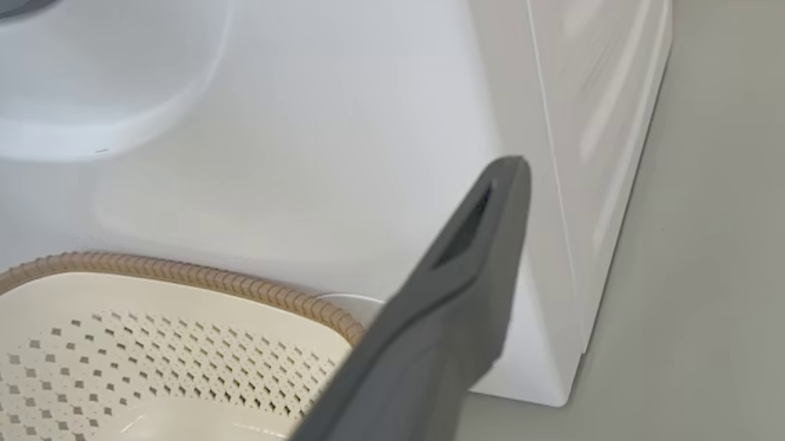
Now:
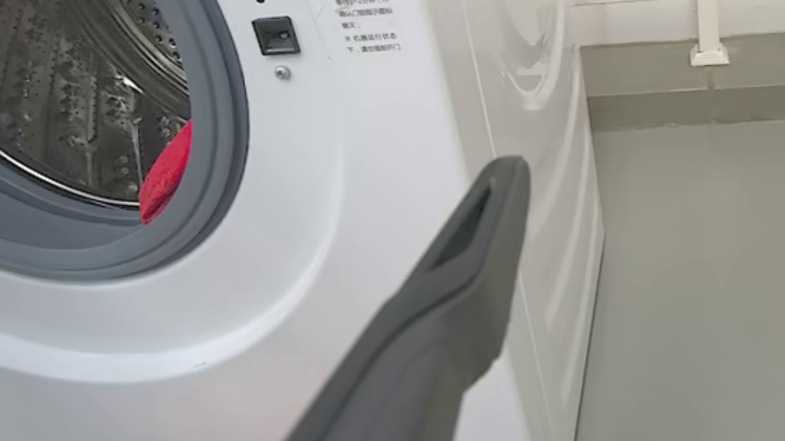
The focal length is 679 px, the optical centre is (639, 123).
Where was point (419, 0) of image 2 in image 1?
out of view
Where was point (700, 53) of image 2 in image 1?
out of view
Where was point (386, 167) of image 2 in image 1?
out of view
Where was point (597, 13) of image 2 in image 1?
out of view
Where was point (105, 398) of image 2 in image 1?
[5, 173]
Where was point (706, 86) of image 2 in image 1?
out of view
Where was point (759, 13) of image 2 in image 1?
out of view
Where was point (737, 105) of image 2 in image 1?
out of view
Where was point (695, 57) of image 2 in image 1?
out of view
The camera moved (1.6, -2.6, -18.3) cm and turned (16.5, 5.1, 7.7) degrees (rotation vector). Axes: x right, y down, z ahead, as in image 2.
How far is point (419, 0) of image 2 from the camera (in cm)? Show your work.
In image 1: out of view, so can't triangulate
Estimated depth ≈ 35.9 cm
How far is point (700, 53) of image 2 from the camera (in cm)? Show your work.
In image 1: out of view, so can't triangulate
Estimated depth ≈ 135.2 cm
